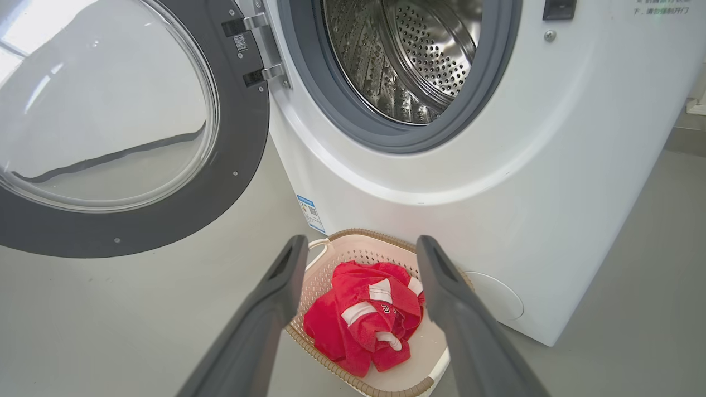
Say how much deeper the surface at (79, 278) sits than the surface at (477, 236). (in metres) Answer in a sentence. The distance from the camera to the surface at (79, 278) exceeds that to the surface at (477, 236) by 0.445 m.
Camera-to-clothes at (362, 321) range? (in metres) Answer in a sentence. The camera sees the clothes at (362, 321) at a depth of 0.409 m.
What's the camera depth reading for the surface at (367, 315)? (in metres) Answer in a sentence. From where the picture was taken, the surface at (367, 315) is about 0.409 m away.
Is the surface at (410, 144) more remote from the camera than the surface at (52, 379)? no
